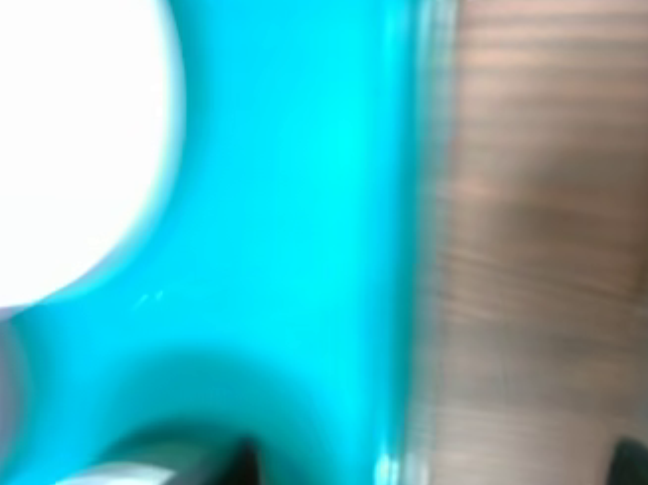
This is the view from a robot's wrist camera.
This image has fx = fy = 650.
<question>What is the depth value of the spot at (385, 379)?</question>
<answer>About 270 millimetres.</answer>
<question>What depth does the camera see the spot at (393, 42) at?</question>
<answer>About 233 millimetres.</answer>
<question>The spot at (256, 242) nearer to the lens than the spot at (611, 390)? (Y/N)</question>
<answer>N.</answer>
